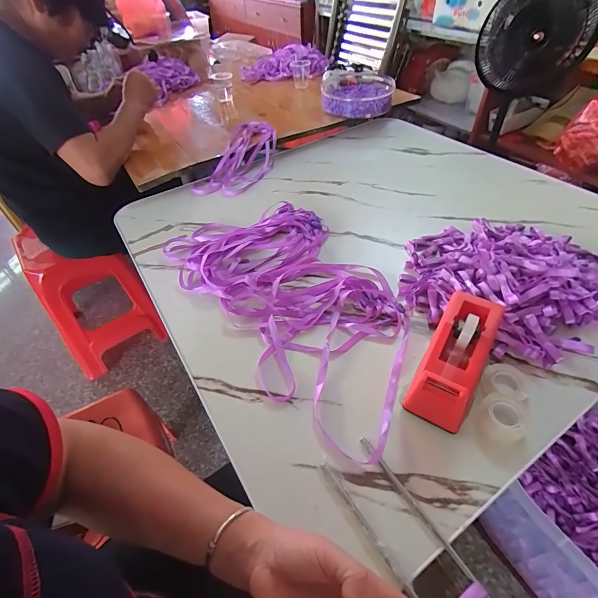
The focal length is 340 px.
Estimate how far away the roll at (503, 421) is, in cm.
37.1
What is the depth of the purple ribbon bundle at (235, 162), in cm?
81.8
